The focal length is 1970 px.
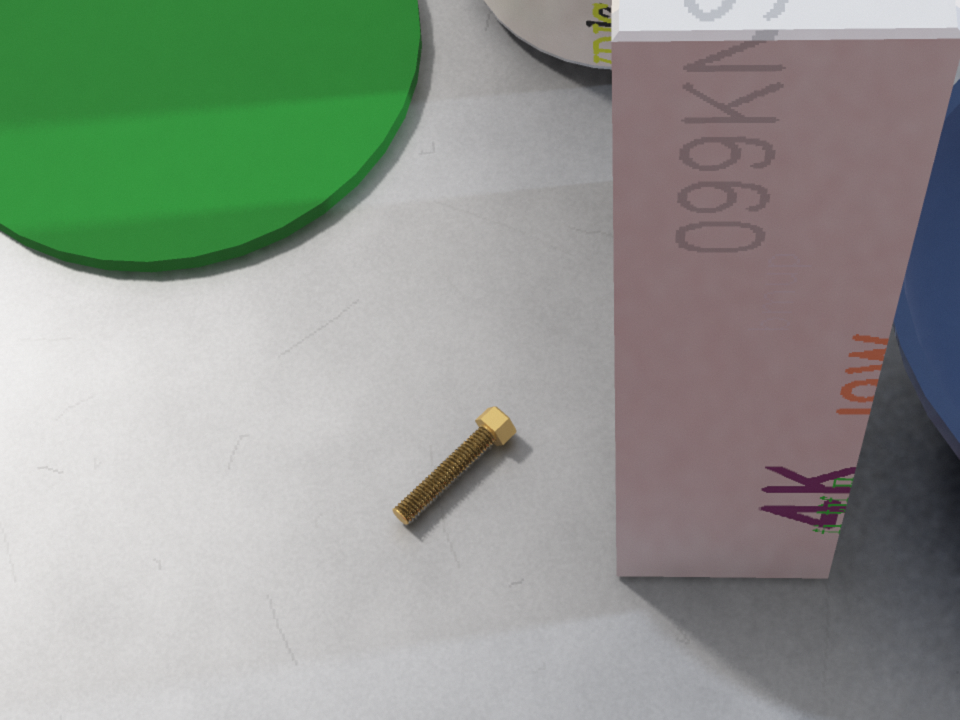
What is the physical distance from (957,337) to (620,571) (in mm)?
73

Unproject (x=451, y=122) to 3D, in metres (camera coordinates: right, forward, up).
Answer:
(-0.006, 0.391, 0.047)

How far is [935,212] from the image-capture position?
13.51 inches

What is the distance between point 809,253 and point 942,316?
109mm

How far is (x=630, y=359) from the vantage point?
270 mm

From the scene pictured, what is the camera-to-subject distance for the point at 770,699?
0.332 meters

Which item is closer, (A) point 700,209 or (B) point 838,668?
(A) point 700,209

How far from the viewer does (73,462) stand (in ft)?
1.186

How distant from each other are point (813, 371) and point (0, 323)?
173 millimetres

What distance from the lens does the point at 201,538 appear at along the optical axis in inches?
13.89

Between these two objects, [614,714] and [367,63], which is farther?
[367,63]

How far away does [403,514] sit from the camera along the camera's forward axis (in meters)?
0.348

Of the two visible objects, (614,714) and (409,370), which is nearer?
(614,714)

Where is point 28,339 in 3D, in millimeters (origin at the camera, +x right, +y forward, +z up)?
(-86, 374, 4)

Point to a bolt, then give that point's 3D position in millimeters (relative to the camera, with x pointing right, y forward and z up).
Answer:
[457, 462], at (-4, 352, -18)

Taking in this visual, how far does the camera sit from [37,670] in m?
0.343

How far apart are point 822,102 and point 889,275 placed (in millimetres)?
40

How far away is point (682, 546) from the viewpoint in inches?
13.00
